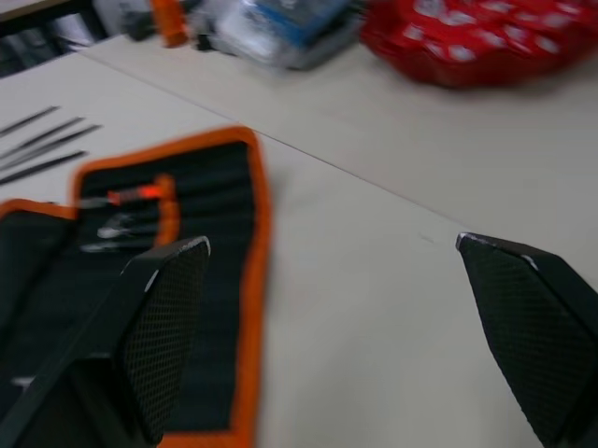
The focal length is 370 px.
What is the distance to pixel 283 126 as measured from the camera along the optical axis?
32.8 cm

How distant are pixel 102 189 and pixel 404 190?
224mm

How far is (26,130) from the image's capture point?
1.421 feet

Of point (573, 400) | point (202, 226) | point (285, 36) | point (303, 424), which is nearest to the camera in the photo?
point (573, 400)

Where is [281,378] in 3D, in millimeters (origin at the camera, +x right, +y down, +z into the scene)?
(-8, 69, 160)

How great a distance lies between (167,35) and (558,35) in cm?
54.8

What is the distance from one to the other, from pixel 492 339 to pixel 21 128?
54.0 centimetres

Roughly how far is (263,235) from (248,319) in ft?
0.19

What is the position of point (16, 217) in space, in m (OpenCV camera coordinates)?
(-0.203, -0.003, 0.258)

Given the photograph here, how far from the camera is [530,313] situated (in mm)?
70

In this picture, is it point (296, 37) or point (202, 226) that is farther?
point (296, 37)

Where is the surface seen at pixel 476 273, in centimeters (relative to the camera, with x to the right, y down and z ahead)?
(4.5, 1.4, 9.3)

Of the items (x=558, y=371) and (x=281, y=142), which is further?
(x=281, y=142)

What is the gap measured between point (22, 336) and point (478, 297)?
0.23 metres

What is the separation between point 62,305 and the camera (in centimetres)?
21.5

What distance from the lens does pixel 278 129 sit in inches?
12.80

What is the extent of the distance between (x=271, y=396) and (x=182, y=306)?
9.5 centimetres

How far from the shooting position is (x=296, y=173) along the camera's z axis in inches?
10.65

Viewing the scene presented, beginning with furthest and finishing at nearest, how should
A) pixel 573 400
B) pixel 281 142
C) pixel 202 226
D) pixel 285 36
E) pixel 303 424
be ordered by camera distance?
pixel 285 36 > pixel 281 142 > pixel 202 226 > pixel 303 424 > pixel 573 400

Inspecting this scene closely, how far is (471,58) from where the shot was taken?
0.998ft

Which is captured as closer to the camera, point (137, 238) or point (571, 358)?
point (571, 358)

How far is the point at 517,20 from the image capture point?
1.085 feet

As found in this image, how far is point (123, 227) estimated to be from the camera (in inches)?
10.06
